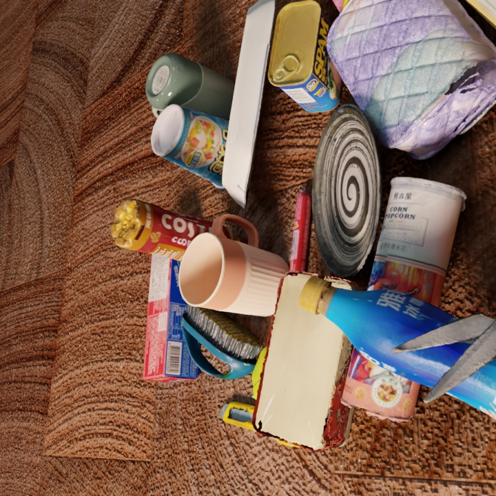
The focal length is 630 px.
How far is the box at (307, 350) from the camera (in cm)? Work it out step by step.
Edge pixels: (321, 277), (289, 443)
Physical span across the view ≈ 17.0 cm
Span in the image = √((321 − 289)² + (443 − 277)²) = 169 px
Distance = focal length × physical span / span in the image = 630 × 17.0 / 169 = 63.4 cm
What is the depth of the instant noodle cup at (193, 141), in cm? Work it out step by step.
Edge pixels: (151, 131), (224, 154)
Physical span across the view ≈ 10.3 cm
Span in the image = √((224 − 151)² + (154 − 131)²) = 77 px
Distance = focal length × physical span / span in the image = 630 × 10.3 / 77 = 84.3 cm
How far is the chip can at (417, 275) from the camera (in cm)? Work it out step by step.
Edge pixels: (433, 180), (377, 418)
Physical span across the view ≈ 22.7 cm
Span in the image = √((433 − 377)² + (418 − 180)²) = 244 px
Distance = focal length × physical span / span in the image = 630 × 22.7 / 244 = 58.6 cm
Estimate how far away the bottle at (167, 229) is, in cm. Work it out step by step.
Edge pixels: (119, 205), (209, 230)
Physical span across the view ≈ 11.3 cm
Span in the image = √((209 − 119)² + (230 − 205)²) = 93 px
Distance = focal length × physical span / span in the image = 630 × 11.3 / 93 = 76.5 cm
